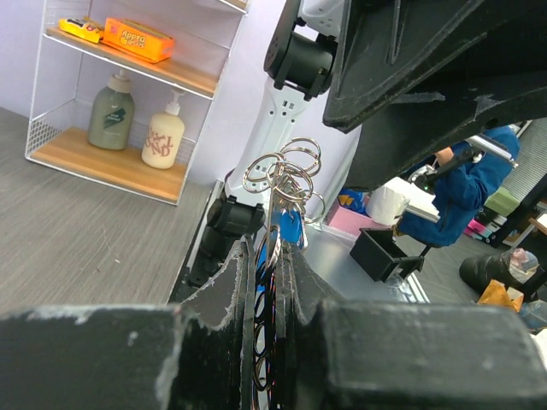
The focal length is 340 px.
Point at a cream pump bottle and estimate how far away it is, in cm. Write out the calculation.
Pixel: (166, 130)
Opposite edges: (150, 124), (183, 133)
Apparent size = sqrt((183 - 150)^2 + (133 - 124)^2) = 34 px
True size ≈ 7.5 cm
Distance from the camera = focal length * true size / apparent size = 340 * 7.5 / 34 = 75.0 cm
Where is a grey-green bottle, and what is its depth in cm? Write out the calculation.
Pixel: (113, 111)
Opposite edges: (106, 149), (120, 71)
Apparent size = sqrt((120 - 106)^2 + (149 - 71)^2) = 79 px
True size ≈ 17.6 cm
Distance from the camera = focal length * true size / apparent size = 340 * 17.6 / 79 = 75.7 cm
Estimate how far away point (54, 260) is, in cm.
48.1
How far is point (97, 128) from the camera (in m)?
0.75
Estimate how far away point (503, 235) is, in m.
4.06
